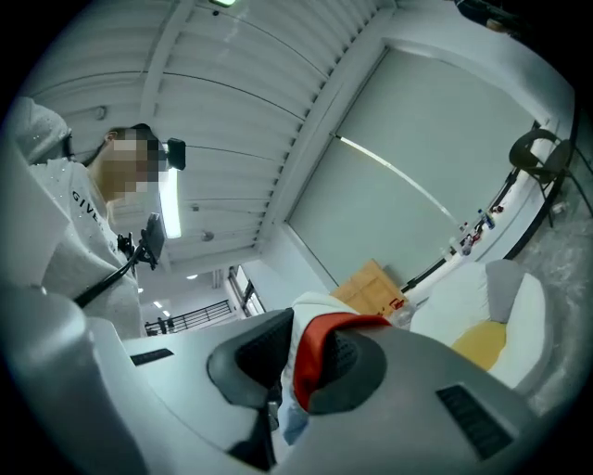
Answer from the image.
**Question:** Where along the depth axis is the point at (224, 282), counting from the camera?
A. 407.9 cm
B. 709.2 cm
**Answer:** B

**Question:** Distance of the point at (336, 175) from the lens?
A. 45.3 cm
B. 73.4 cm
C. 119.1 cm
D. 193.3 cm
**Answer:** D

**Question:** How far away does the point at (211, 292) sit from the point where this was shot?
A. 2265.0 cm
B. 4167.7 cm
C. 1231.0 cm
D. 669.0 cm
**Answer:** D

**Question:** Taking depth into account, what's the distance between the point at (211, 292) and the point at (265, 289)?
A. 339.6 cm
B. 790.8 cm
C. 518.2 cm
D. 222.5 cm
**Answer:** C

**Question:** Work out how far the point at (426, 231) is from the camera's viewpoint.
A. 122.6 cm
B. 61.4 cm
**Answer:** A

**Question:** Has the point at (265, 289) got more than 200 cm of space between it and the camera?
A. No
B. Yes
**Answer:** B

